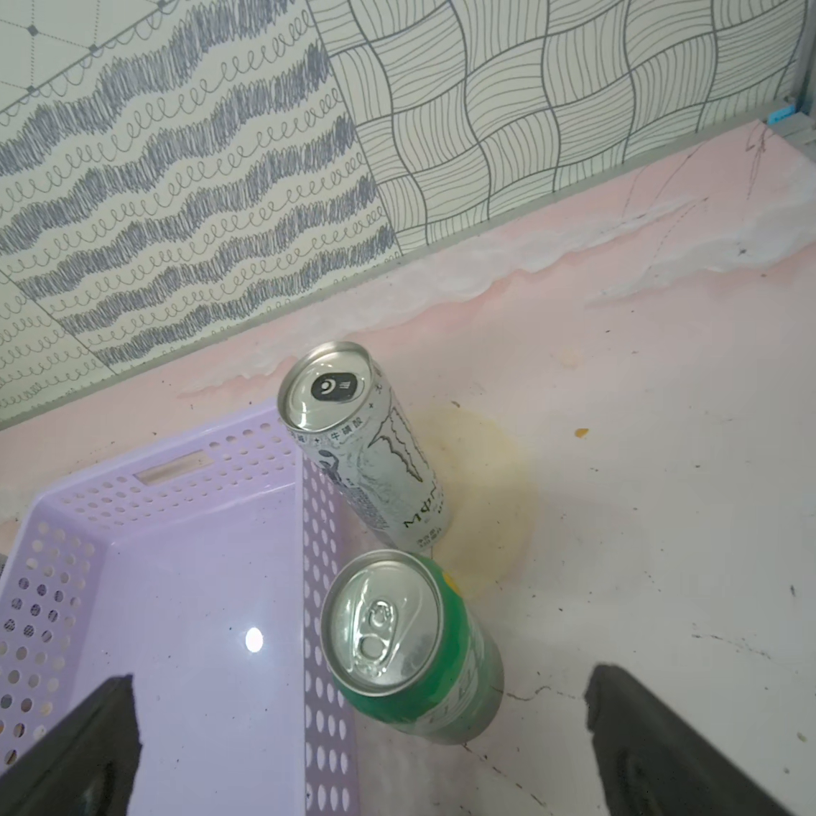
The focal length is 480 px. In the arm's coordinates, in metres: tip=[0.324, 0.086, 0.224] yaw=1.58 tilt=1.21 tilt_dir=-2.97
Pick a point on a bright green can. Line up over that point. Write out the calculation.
Bright green can: pixel (416, 666)
Spot straight below the gripper: (522, 803)
Error right in the image ≈ -0.018 m
Error up in the image ≈ 0.032 m
Image right, in the arm's axes = (cos(yaw), sin(yaw)) = (cos(1.58), sin(1.58)) = (-0.009, 1.000)
Image up, in the arm's axes = (-sin(yaw), cos(yaw)) = (-1.000, -0.009)
Move = error right × image right + error up × image up = -0.018 × (-0.009, 1.000) + 0.032 × (-1.000, -0.009) = (-0.032, -0.018) m
Goal = tip + move = (0.324, 0.086) + (-0.032, -0.018) = (0.292, 0.068) m
Distance to move = √((-0.032)² + (-0.018)²) = 0.037 m
Lined up already (within 0.02 m)? 0.037 ≥ 0.02, so no
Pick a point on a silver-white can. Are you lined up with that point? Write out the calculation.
Silver-white can: pixel (339, 408)
Spot straight below the gripper: (522, 803)
Error right in the image ≈ -0.037 m
Error up in the image ≈ 0.132 m
Image right, in the arm's axes = (cos(yaw), sin(yaw)) = (cos(1.58), sin(1.58)) = (-0.009, 1.000)
Image up, in the arm's axes = (-sin(yaw), cos(yaw)) = (-1.000, -0.009)
Move = error right × image right + error up × image up = -0.037 × (-0.009, 1.000) + 0.132 × (-1.000, -0.009) = (-0.132, -0.038) m
Goal = tip + move = (0.324, 0.086) + (-0.132, -0.038) = (0.192, 0.048) m
Distance to move = √((-0.132)² + (-0.038)²) = 0.137 m
Lined up (within 0.02 m)? 0.137 ≥ 0.02, so no
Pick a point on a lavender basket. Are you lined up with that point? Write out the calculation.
Lavender basket: pixel (176, 558)
Spot straight below the gripper: (522, 803)
Error right in the image ≈ -0.256 m
Error up in the image ≈ 0.162 m
Image right, in the arm's axes = (cos(yaw), sin(yaw)) = (cos(1.58), sin(1.58)) = (-0.009, 1.000)
Image up, in the arm's axes = (-sin(yaw), cos(yaw)) = (-1.000, -0.009)
Move = error right × image right + error up × image up = -0.256 × (-0.009, 1.000) + 0.162 × (-1.000, -0.009) = (-0.160, -0.257) m
Goal = tip + move = (0.324, 0.086) + (-0.160, -0.257) = (0.164, -0.171) m
Distance to move = √((-0.160)² + (-0.257)²) = 0.303 m
Lined up (within 0.02 m)? 0.303 ≥ 0.02, so no
